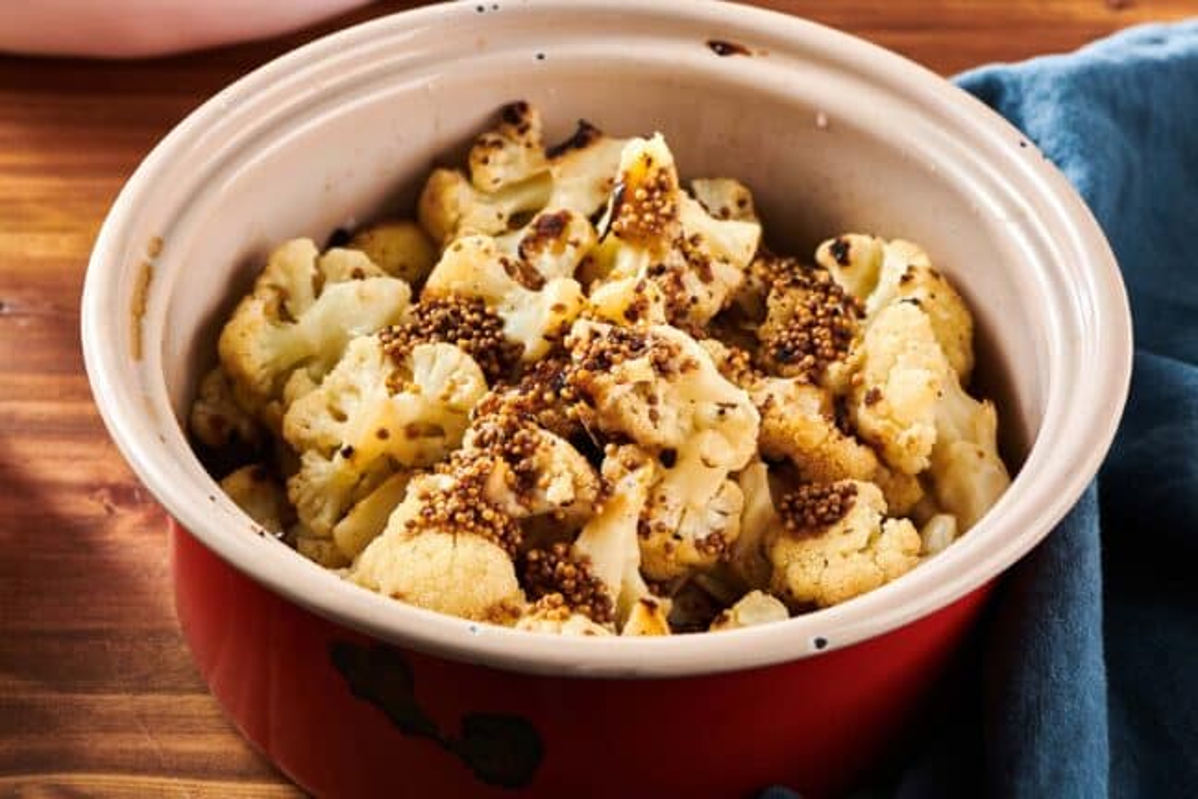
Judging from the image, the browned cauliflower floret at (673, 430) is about 5 cm long.
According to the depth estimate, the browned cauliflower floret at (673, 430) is 46 cm from the camera.
